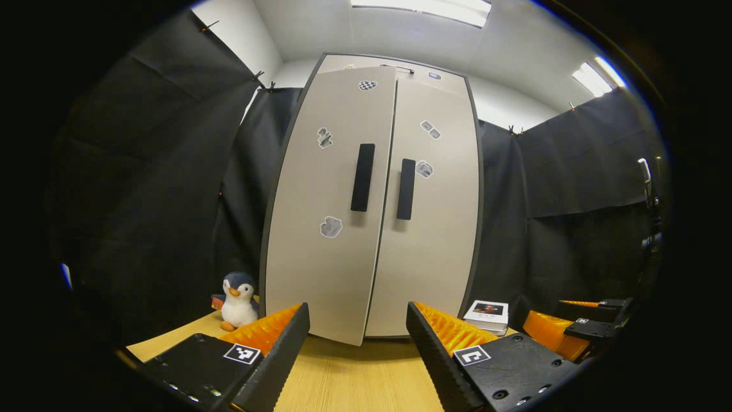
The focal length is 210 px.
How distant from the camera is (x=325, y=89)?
0.446 metres

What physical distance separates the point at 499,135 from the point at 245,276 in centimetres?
156.0

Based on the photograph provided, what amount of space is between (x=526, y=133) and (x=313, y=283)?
150.8 centimetres

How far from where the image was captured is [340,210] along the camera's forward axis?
1.289ft

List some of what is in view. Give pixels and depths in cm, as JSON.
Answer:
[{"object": "plush penguin", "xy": [238, 301], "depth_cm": 45.3}, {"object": "shoe cabinet", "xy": [374, 200], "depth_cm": 38.6}]

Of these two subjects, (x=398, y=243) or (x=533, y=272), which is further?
(x=533, y=272)

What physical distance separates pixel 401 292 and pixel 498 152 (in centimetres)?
117.2

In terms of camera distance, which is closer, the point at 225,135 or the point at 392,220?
the point at 392,220

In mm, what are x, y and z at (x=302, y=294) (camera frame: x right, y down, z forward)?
(-138, 215, 389)

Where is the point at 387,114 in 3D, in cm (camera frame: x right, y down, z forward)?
(4.6, -22.3, 40.0)

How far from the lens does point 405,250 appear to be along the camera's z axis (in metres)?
0.413

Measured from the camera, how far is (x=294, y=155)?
42.4cm

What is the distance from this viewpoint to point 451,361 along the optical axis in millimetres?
60

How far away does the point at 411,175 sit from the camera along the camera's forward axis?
40.9cm

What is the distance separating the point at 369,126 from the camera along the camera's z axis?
15.87 inches

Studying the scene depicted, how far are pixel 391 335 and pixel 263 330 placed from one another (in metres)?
0.443

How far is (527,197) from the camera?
101.2cm

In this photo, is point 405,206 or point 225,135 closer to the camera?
point 405,206
